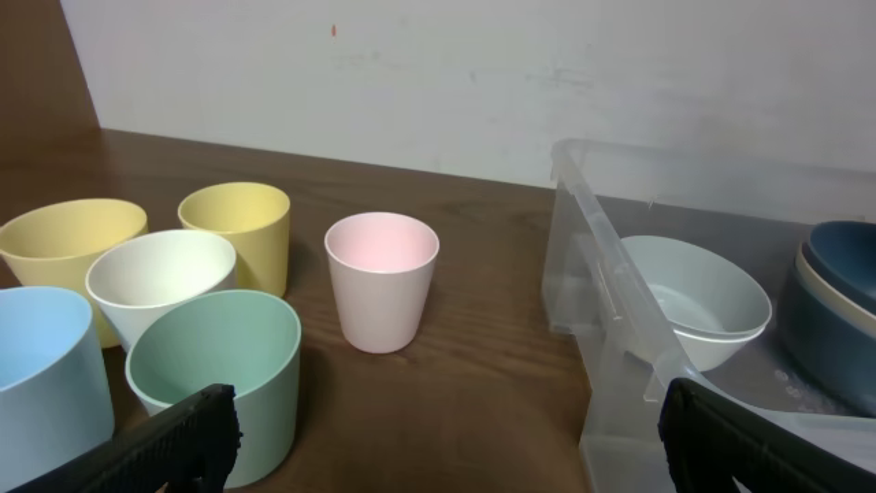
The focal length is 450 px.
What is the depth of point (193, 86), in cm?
60.2
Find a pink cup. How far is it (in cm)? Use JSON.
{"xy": [381, 244], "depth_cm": 34.2}
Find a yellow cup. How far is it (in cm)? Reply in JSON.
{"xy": [56, 238], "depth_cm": 30.3}
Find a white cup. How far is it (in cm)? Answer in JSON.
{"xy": [171, 266], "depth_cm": 29.1}
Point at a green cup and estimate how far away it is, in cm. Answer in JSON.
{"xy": [223, 340], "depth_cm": 25.4}
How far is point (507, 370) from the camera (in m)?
0.33
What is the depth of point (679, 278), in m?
0.38
